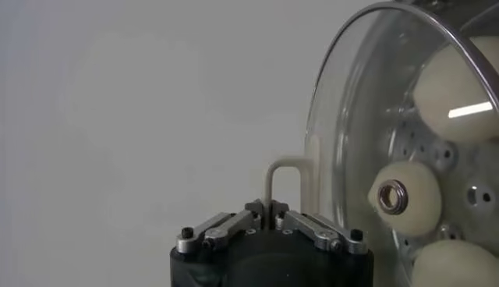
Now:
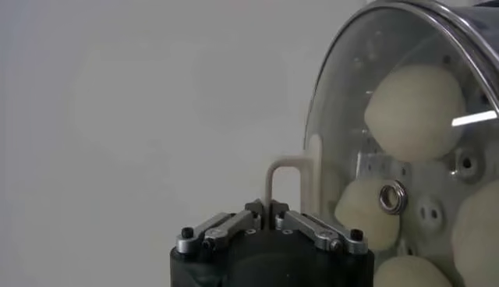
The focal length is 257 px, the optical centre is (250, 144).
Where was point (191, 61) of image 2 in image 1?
[211, 45]
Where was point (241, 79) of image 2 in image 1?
[261, 64]
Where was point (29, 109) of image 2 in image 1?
[51, 93]
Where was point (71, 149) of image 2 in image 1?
[92, 133]
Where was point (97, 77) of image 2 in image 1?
[116, 61]
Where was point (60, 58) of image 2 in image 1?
[80, 41]
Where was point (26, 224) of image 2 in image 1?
[50, 206]
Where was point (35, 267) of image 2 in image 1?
[59, 248]
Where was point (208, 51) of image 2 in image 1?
[228, 35]
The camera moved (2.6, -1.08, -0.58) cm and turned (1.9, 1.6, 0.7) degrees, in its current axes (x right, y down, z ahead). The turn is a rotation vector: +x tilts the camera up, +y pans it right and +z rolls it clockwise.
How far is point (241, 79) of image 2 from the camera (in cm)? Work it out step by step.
In image 1: (261, 64)
Lens distortion: small
With the camera's turn undone = (261, 64) rotated by (-1.9, -1.6, -0.7) degrees = (253, 73)
Disparity in x = 253 - 241 = 12 px
Pixels from centre = 253 - 250 = 3 px
Depth = (focal length * move right - pixels from centre * move ahead) / disparity = (257 * 2.6 - 3 * (-0.58)) / 12 = (668.2 - (-1.74)) / 12 = 669.94 / 12 = 55.8 cm
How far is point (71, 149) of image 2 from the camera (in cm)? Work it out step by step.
In image 1: (92, 133)
Lens distortion: small
With the camera's turn undone = (92, 133) rotated by (-1.9, -1.6, -0.7) degrees = (82, 143)
Disparity in x = 82 - 71 = 11 px
Pixels from centre = 82 - 250 = -168 px
Depth = (focal length * move right - pixels from centre * move ahead) / disparity = (257 * 2.6 - (-168) * (-0.58)) / 11 = (668.2 - 97.44) / 11 = 570.76 / 11 = 51.9 cm
